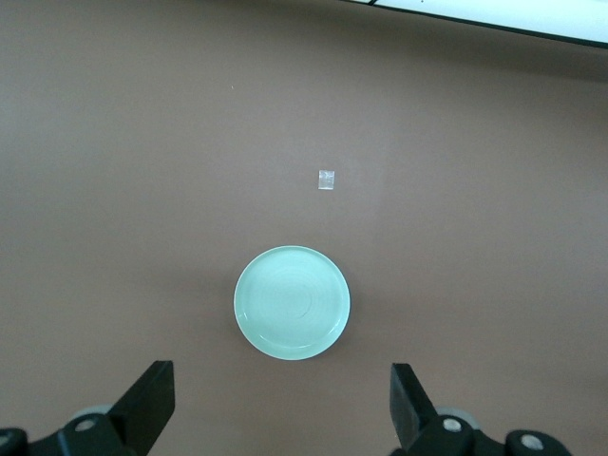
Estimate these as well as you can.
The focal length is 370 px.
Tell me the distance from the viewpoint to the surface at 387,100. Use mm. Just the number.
583
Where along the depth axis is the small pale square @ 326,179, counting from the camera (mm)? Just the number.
591
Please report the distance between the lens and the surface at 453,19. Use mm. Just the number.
578
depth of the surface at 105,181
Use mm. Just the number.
594
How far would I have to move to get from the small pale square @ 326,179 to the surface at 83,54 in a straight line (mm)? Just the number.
437
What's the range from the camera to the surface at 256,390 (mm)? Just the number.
610
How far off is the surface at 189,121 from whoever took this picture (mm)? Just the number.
587
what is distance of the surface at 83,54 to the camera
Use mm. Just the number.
583
